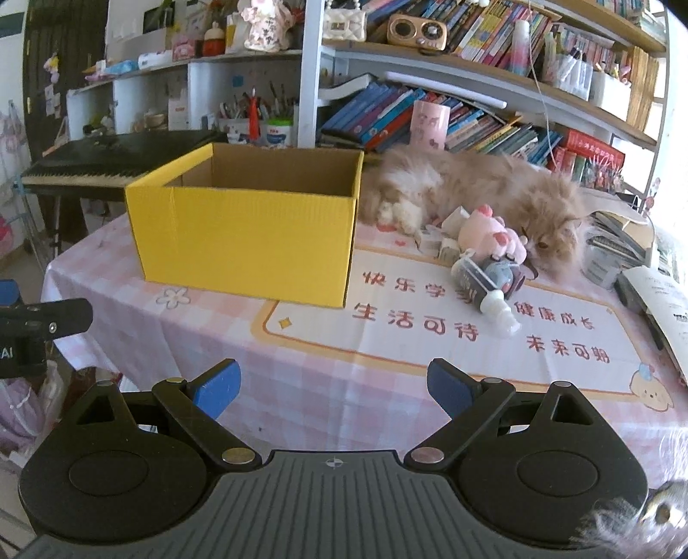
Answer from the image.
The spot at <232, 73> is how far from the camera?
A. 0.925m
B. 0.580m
A
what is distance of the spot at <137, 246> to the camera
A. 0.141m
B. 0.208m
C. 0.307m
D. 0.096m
C
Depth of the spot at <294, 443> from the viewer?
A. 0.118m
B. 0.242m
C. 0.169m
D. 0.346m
D
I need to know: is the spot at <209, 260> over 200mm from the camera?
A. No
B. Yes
B
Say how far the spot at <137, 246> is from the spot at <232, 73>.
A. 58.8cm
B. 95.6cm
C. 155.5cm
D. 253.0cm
B
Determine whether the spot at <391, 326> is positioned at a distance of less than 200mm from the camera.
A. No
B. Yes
A
